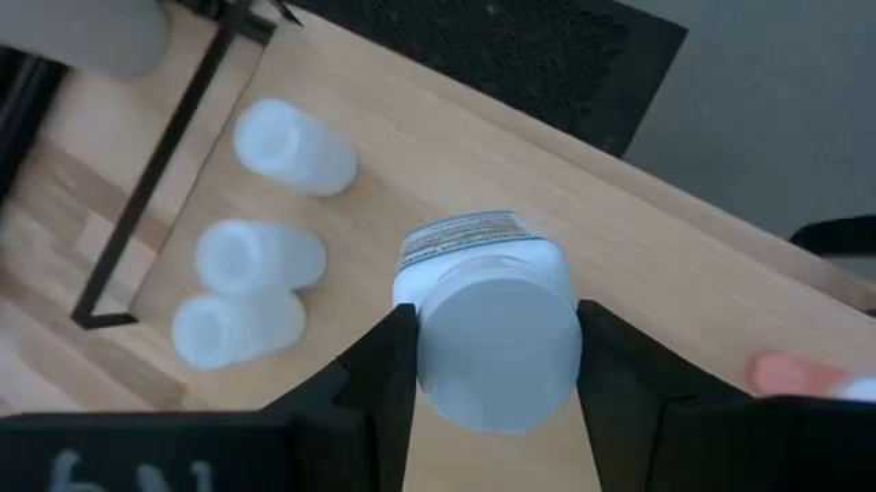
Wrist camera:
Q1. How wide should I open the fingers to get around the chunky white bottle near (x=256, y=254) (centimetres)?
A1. 2.9

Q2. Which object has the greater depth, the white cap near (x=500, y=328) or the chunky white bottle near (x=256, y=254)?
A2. chunky white bottle

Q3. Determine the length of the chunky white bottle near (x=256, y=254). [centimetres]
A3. 6.3

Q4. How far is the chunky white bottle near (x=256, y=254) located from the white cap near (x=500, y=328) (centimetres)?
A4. 12.6

